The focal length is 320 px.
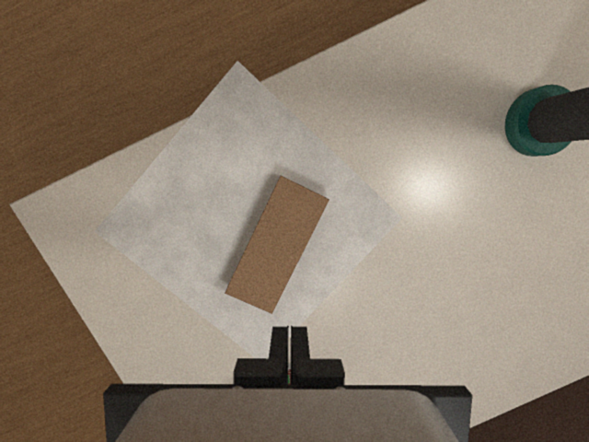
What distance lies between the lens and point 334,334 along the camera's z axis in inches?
18.63

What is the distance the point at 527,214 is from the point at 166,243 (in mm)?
509

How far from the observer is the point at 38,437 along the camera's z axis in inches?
53.00

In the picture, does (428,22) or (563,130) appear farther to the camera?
(428,22)

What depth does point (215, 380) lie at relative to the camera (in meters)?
0.476

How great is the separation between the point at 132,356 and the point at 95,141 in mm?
983

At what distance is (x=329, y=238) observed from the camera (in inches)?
17.67

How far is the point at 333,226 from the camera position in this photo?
44.6cm

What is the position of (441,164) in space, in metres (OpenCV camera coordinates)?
(0.201, -0.077, 0.439)

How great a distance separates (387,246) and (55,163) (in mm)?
1257

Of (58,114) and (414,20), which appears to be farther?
(58,114)

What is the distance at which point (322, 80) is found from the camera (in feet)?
1.361

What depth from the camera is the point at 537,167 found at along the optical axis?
17.57 inches

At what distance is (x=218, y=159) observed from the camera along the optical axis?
1.392ft

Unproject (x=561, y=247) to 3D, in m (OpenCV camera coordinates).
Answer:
(0.388, 0.038, 0.467)

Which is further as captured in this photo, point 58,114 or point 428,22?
point 58,114

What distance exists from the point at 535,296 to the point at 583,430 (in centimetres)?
26.9

